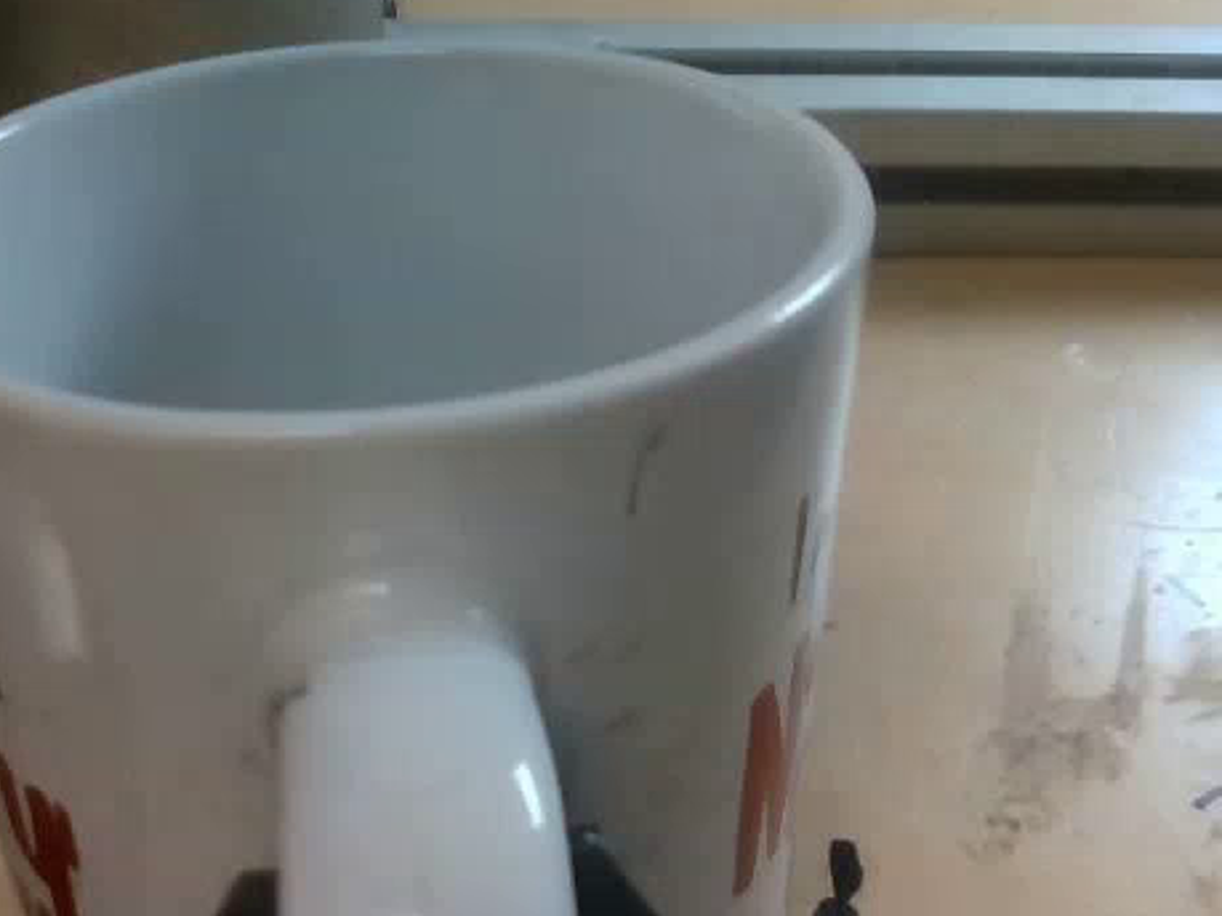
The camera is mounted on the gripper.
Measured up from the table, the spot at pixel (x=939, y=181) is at 17 millimeters.
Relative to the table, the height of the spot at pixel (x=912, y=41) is 31 millimeters.
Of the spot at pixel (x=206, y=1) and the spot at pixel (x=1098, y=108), the spot at pixel (x=1098, y=108) is lower.
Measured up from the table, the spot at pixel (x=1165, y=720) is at 0 millimeters.
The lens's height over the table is 181 millimeters.
